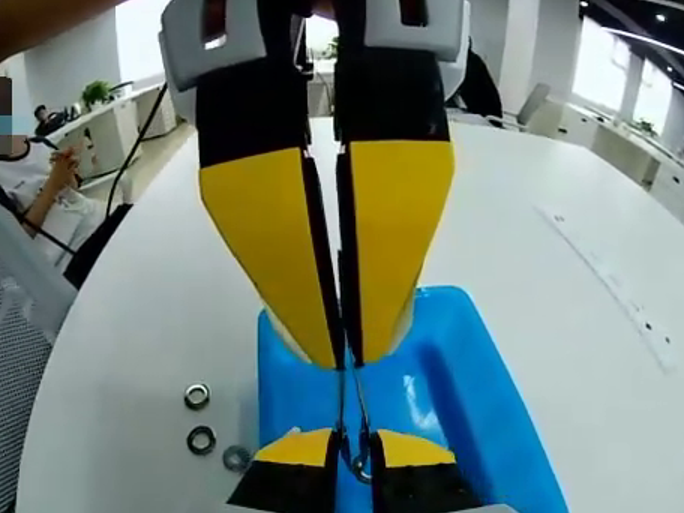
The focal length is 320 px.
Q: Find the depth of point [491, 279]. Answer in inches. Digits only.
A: 10.5
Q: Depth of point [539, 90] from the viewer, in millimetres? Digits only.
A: 1694
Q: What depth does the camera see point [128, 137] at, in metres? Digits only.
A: 2.711
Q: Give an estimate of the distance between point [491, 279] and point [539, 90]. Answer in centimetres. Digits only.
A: 223.7
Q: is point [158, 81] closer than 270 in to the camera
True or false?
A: true
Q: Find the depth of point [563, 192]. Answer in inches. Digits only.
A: 17.4
